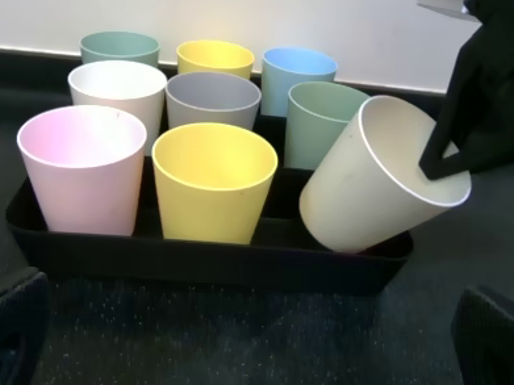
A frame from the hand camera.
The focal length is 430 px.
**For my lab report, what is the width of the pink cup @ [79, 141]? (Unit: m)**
about 0.064 meters

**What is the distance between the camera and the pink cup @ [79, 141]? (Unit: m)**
about 0.283 meters

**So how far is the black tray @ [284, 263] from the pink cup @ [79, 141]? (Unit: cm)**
about 15.5 centimeters

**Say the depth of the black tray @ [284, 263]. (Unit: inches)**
about 10.2 inches

